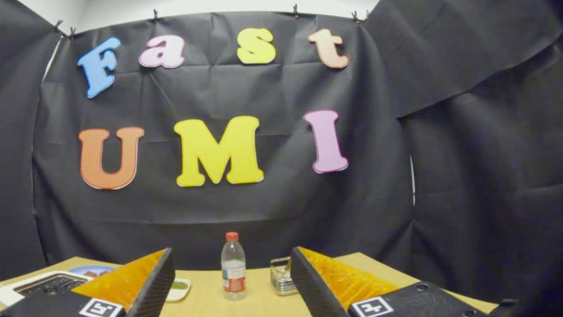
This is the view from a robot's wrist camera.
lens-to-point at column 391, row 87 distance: 1159 millimetres
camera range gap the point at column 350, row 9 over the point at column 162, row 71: 299 millimetres
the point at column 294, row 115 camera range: 1083 millimetres
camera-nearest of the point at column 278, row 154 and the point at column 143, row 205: the point at column 143, row 205
